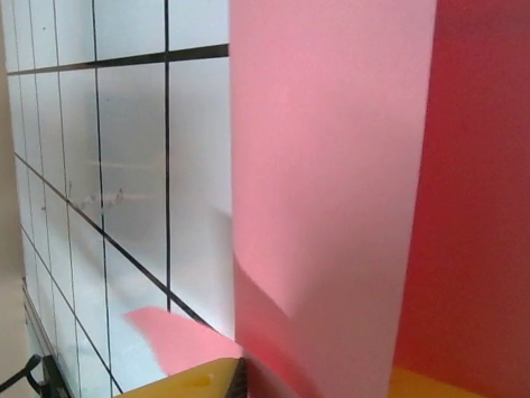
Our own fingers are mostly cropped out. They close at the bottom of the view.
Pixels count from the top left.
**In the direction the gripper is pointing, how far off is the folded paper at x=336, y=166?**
0.6 cm or so.

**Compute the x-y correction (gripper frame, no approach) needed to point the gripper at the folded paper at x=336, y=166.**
Move 0.8 cm right and 4.5 cm up.

